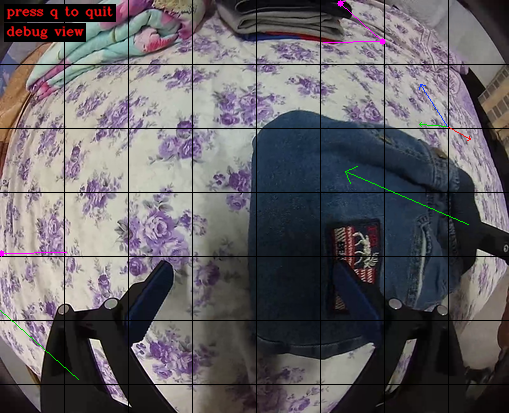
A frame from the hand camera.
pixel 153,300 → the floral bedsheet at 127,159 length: 14 centimetres
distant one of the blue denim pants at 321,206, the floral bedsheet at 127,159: the floral bedsheet
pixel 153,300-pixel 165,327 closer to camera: pixel 153,300
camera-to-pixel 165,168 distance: 15 centimetres
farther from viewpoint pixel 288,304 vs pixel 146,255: pixel 146,255
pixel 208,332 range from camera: 12 centimetres
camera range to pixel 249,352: 12 centimetres
